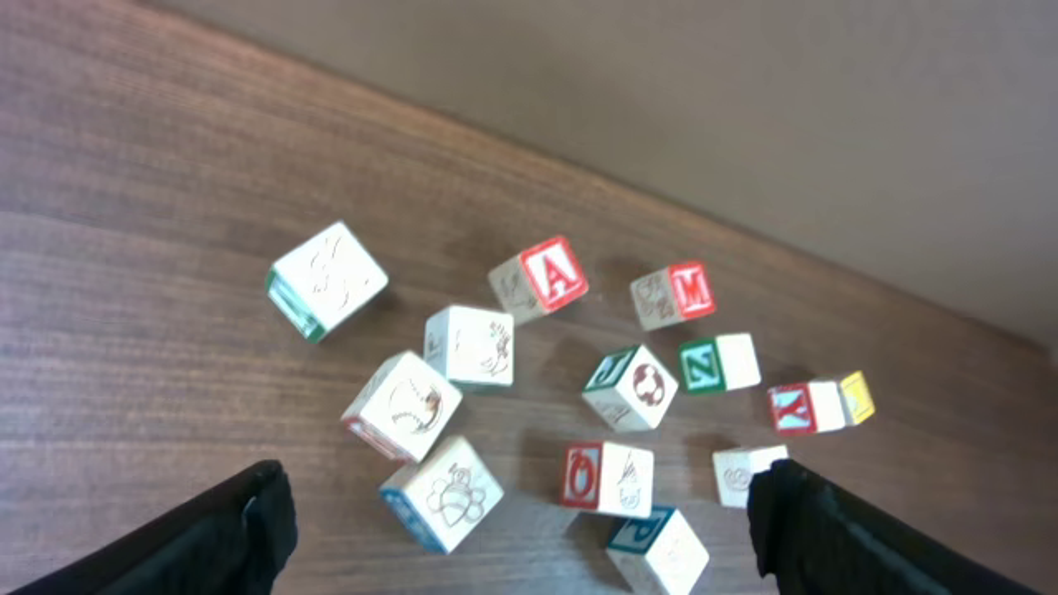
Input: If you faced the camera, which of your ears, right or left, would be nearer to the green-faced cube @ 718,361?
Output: left
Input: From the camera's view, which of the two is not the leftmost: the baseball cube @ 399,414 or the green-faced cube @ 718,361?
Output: the green-faced cube
